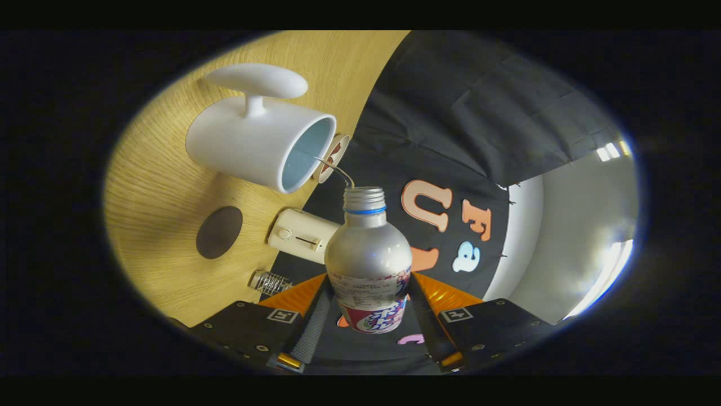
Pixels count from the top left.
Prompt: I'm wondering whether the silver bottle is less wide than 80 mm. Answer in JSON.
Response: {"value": true}

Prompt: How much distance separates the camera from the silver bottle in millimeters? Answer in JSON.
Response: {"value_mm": 106}

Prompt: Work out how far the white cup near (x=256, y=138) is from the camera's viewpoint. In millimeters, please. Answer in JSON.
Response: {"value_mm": 78}

